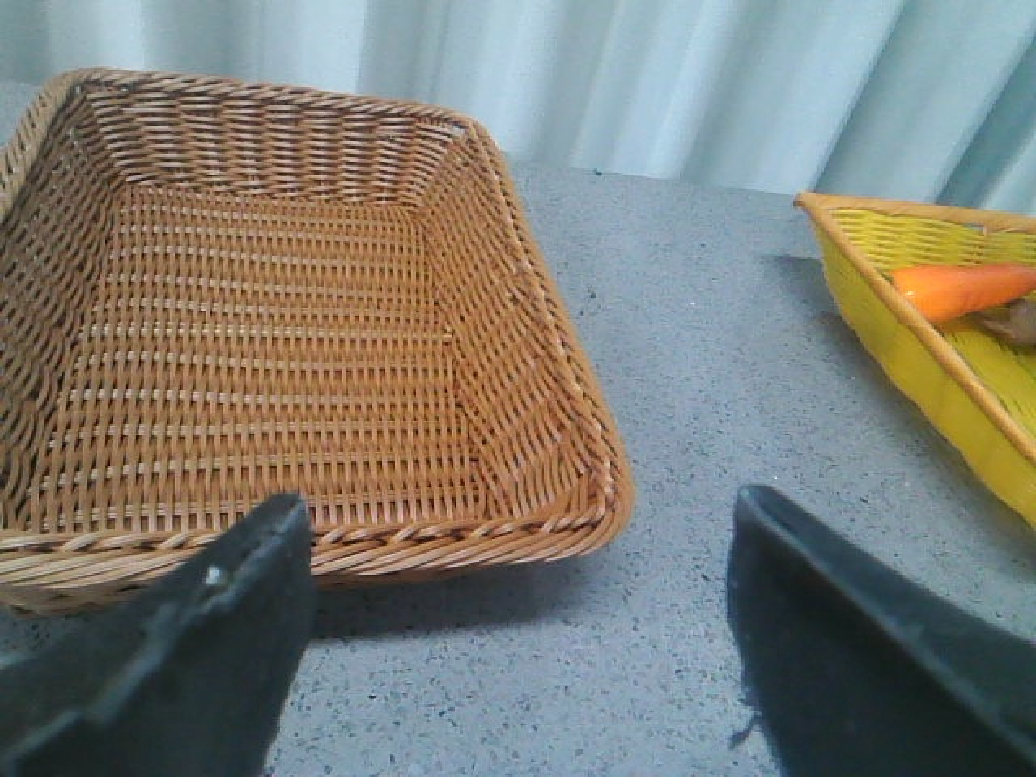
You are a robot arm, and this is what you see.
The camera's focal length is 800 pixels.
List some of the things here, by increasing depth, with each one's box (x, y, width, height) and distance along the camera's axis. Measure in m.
1. yellow basket: [796, 193, 240, 333], 0.390 m
2. brown wicker basket: [0, 70, 633, 542], 0.390 m
3. orange carrot: [890, 264, 146, 60], 0.506 m

